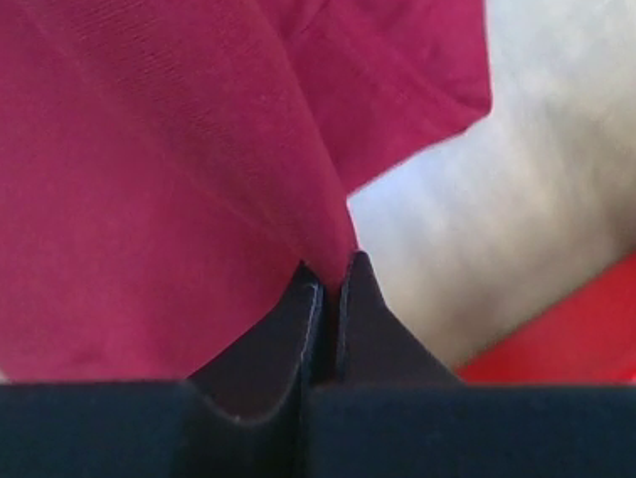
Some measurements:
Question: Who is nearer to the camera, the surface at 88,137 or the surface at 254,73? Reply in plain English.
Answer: Looks like the surface at 254,73.

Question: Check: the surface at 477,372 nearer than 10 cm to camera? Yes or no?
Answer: no

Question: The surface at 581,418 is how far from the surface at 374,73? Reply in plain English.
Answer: They're about 20.7 cm apart.

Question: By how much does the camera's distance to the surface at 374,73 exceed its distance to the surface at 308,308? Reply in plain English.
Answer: The surface at 374,73 is 11.8 cm farther back.

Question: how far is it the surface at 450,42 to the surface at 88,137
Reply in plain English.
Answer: My estimate is 12.8 cm.

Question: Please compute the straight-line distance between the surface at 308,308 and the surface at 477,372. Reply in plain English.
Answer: Around 18.5 cm, point to point.

